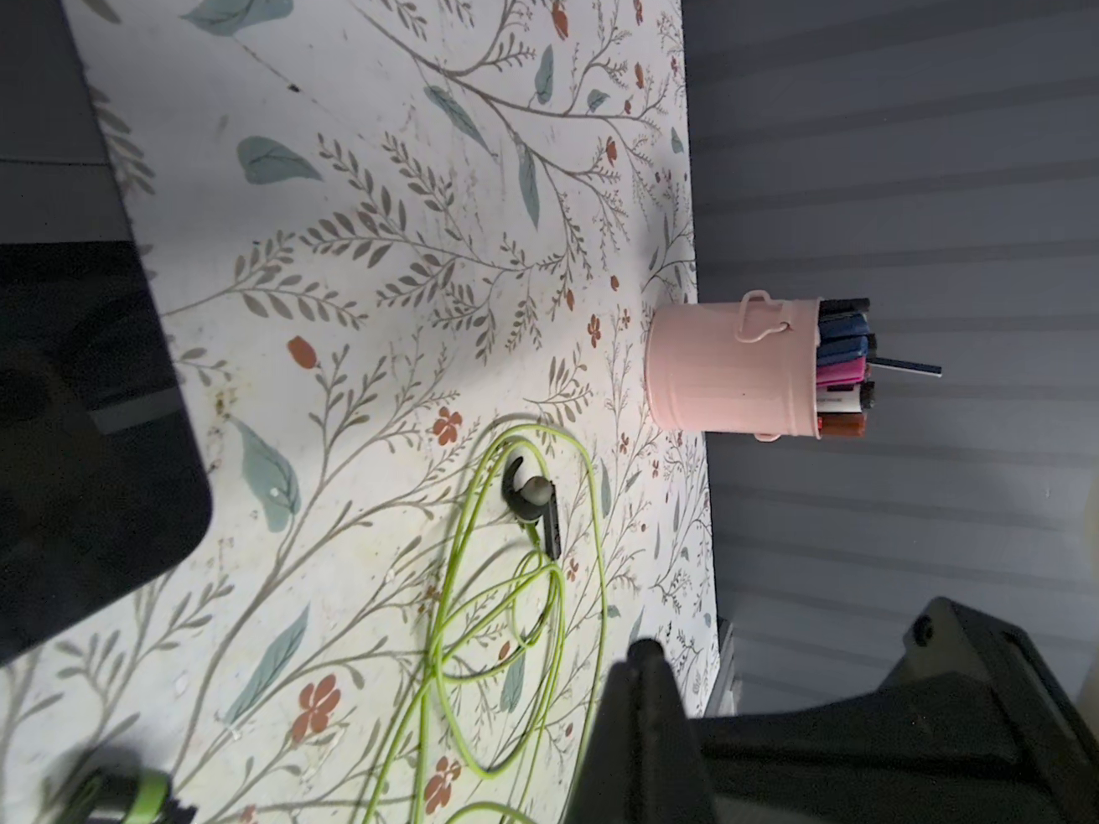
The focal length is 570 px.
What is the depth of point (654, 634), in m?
0.42
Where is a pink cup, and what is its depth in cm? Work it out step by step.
Position in the image: (728, 354)
Opposite edges: (731, 431), (732, 304)
Apparent size = sqrt((732 - 731)^2 + (431 - 304)^2) = 127 px
Physical size: about 8.3 cm
Depth = focal length * physical size / apparent size = 570 * 8.3 / 127 = 37.3 cm
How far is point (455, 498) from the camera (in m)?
0.22
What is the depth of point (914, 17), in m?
0.46
